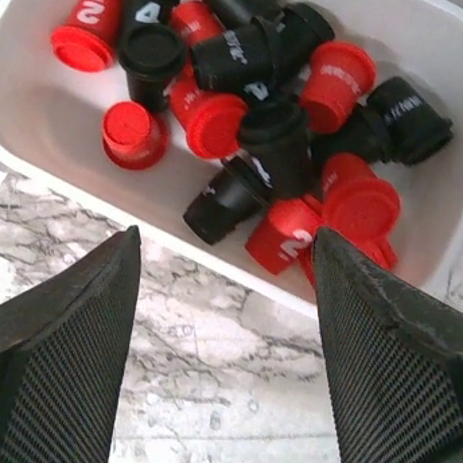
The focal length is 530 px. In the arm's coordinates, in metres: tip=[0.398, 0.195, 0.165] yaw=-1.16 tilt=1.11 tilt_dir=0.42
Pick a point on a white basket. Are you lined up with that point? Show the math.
White basket: pixel (35, 111)
Spot straight below the gripper: (225, 267)
Error right in the image ≈ -0.111 m
Error up in the image ≈ 0.092 m
Image right, in the arm's axes = (cos(yaw), sin(yaw)) = (cos(-1.16), sin(-1.16)) = (0.399, -0.917)
Image up, in the arm's axes = (-sin(yaw), cos(yaw)) = (0.917, 0.399)
Move = error right × image right + error up × image up = -0.111 × (0.399, -0.917) + 0.092 × (0.917, 0.399) = (0.040, 0.138) m
New position = tip + move = (0.398, 0.195) + (0.040, 0.138) = (0.438, 0.333) m
Length of the move = √(0.040² + 0.138²) = 0.144 m
Lined up (within 0.02 m)? 0.144 ≥ 0.02, so no
